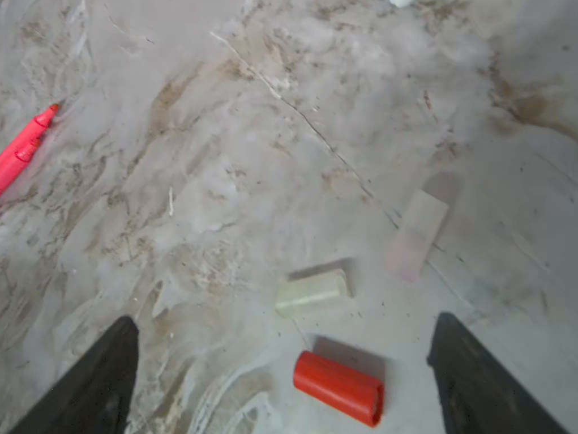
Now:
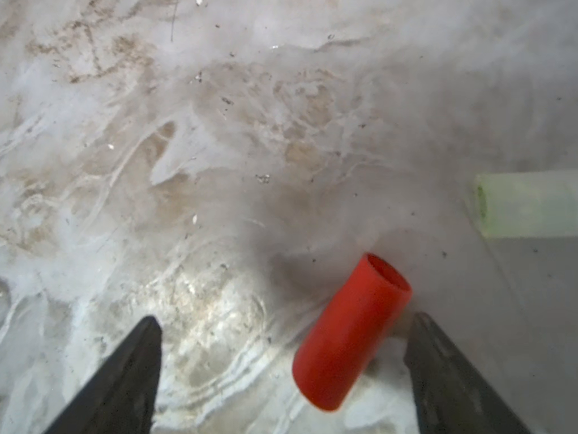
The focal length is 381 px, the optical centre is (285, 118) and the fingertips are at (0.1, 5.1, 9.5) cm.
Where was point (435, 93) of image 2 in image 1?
[266, 244]
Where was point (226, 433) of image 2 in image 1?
out of view
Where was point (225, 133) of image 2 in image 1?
[183, 282]
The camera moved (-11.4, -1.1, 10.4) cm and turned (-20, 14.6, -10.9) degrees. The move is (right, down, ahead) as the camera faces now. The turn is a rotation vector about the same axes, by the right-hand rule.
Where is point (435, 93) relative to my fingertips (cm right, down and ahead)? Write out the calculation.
In image 1: (266, 244)
Lens distortion: small
With the camera's turn undone = (266, 244) rotated by (20, -14.6, 10.9) degrees = (157, 94)
Parallax in x = 157 - 435 = -278 px
Pixels from centre = 157 - 285 = -128 px
Depth = (focal length * move right - pixels from centre * move ahead) / parallax = (381 * (-11.4) - (-128) * 10.4) / (-278) = (-4343.4 - (-1331.2)) / (-278) = -3012.2 / (-278) = 10.8 cm
Right of the camera = (x - centre x) * depth / focal length = (435 - 285) * 10.8 / 381 = 4.3 cm
Down from the camera = (y - centre y) * depth / focal length = (93 - 118) * 10.8 / 381 = -0.7 cm
Offset = (right, down, depth) - fingertips = (4.3, -0.7, 10.8) - (0.1, 5.1, 9.5) = (4.2, -5.8, 1.3) cm
Would closing now pinch that exact spot? no
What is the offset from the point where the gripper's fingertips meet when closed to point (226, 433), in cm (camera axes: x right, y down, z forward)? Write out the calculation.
In image 1: out of view, so can't triangulate
Estimated depth ~ 12.4 cm
Right of the camera ~ -1.9 cm
Down from the camera ~ 9.6 cm
Offset = (right, down, depth) - fingertips = (-1.9, 9.6, 12.4) - (0.1, 5.1, 9.5) = (-2.0, 4.5, 2.9) cm
Would closing now pinch that exact spot? no
